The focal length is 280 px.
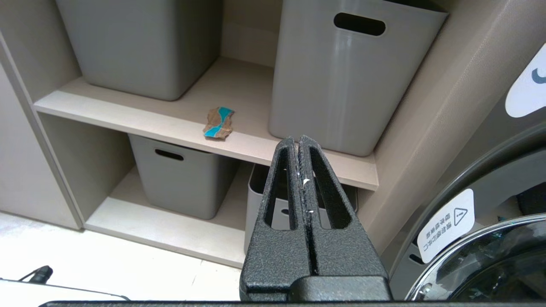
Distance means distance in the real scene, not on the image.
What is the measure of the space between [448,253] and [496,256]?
0.127 feet

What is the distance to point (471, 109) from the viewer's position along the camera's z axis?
0.348 metres

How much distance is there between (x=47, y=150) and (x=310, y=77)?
62.0 centimetres

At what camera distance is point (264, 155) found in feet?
1.832

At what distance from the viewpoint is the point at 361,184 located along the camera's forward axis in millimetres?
547

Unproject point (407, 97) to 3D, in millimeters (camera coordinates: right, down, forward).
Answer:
(230, -100, 477)

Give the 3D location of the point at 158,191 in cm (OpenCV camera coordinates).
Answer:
(-36.0, 11.3, 86.6)

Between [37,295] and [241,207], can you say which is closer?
[37,295]

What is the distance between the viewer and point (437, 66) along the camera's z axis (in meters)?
0.395

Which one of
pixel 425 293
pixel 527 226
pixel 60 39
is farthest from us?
pixel 60 39

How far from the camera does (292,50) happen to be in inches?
18.39

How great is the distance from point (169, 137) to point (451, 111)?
1.611 ft

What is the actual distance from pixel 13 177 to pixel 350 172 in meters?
0.861

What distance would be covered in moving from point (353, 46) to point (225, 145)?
0.988 feet

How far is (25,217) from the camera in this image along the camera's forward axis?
0.857 meters

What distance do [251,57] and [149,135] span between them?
46.5 centimetres

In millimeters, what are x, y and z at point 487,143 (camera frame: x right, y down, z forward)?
(215, -12, 277)

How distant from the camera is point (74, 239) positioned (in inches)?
32.64

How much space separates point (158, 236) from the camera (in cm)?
84.7

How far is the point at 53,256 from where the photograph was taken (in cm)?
78.6

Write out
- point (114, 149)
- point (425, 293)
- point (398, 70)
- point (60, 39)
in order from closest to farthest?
point (425, 293)
point (398, 70)
point (60, 39)
point (114, 149)

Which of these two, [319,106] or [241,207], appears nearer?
[319,106]

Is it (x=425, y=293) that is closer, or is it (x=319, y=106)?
(x=425, y=293)
